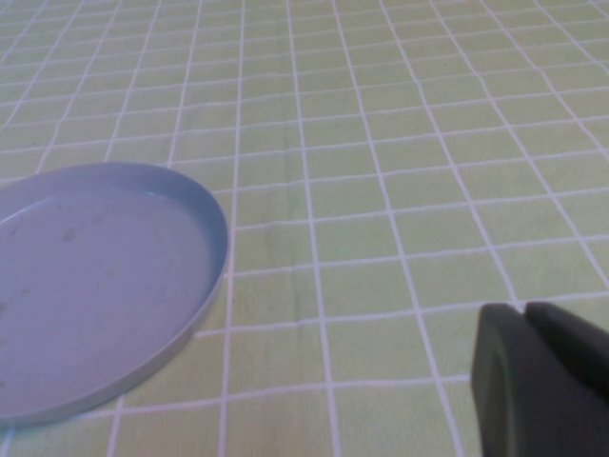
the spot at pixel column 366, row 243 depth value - 34 centimeters
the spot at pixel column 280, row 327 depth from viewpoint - 30 centimeters
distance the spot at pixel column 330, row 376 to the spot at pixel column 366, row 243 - 10 centimeters
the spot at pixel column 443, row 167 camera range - 39 centimeters
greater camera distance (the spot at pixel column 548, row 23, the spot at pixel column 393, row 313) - the spot at pixel column 548, row 23
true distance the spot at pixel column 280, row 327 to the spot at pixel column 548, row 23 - 42 centimeters
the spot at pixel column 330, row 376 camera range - 28 centimeters
